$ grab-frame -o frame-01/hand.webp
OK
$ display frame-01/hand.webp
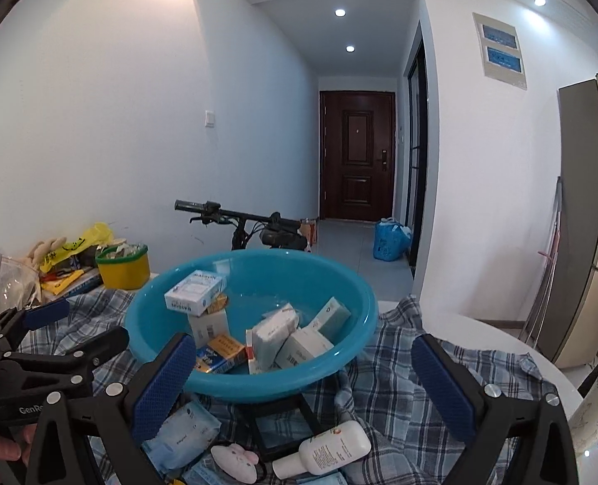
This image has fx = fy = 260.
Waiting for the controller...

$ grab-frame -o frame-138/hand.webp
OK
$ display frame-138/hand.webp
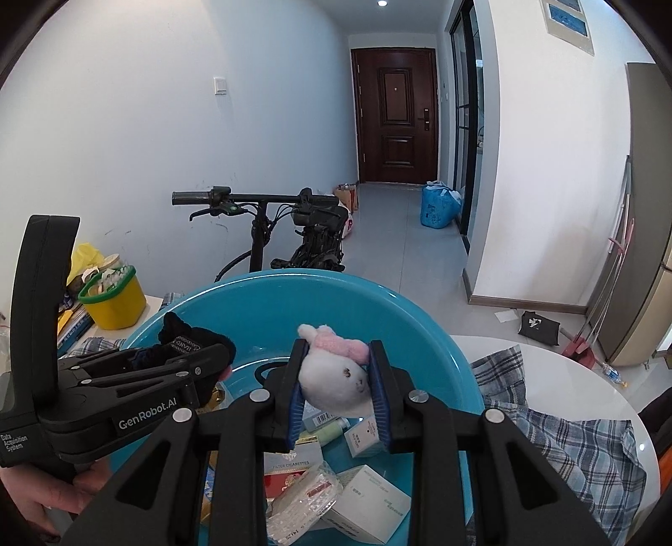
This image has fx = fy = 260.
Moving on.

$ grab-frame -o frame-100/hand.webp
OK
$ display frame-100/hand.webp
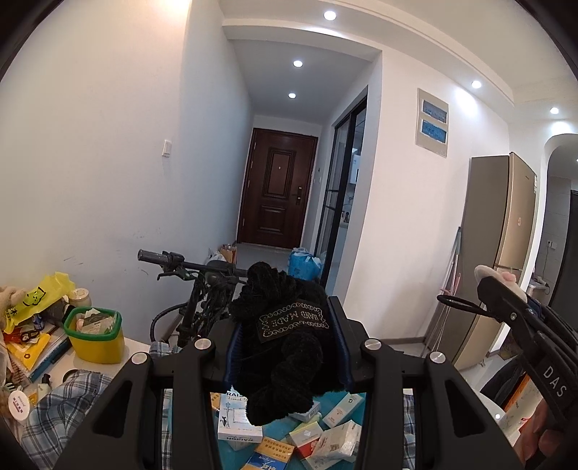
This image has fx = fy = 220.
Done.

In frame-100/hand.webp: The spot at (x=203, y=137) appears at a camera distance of 1525 millimetres.
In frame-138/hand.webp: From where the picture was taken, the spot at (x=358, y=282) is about 278 millimetres away.
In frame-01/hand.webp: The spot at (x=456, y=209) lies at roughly 1278 millimetres from the camera.
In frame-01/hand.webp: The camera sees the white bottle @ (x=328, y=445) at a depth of 162 millimetres.
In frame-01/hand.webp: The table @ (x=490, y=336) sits 348 millimetres from the camera.
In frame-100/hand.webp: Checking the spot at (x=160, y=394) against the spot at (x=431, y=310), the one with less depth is the spot at (x=160, y=394).
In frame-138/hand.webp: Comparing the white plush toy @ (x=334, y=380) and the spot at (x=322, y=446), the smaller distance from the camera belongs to the white plush toy @ (x=334, y=380).
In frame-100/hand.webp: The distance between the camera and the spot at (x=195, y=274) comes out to 713 millimetres.
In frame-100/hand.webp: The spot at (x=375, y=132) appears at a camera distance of 1321 millimetres.
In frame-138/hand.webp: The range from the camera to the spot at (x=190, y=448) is 54 millimetres.
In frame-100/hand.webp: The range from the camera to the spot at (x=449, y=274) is 1528 millimetres.
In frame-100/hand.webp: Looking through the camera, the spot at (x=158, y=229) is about 1146 millimetres away.
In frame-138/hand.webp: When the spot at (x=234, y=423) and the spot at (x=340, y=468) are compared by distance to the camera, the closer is the spot at (x=234, y=423).
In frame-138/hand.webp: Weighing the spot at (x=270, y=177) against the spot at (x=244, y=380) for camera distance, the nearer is the spot at (x=244, y=380).
